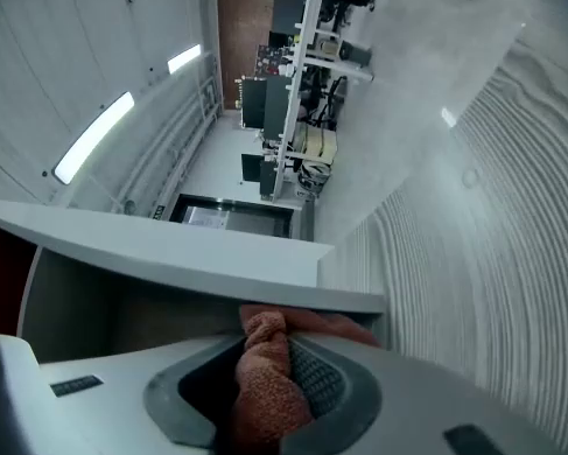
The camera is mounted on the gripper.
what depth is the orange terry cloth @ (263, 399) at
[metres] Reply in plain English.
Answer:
The orange terry cloth @ (263, 399) lies at roughly 0.058 metres from the camera.
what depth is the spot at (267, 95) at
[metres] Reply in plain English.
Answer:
The spot at (267, 95) lies at roughly 1.743 metres from the camera.
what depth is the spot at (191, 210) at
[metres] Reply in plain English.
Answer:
The spot at (191, 210) lies at roughly 3.340 metres from the camera.
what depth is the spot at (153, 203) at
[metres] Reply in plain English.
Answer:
The spot at (153, 203) lies at roughly 2.656 metres from the camera.
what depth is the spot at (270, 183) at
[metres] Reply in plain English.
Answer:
The spot at (270, 183) lies at roughly 3.186 metres from the camera.
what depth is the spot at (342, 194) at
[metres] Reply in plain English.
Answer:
The spot at (342, 194) lies at roughly 2.137 metres from the camera.
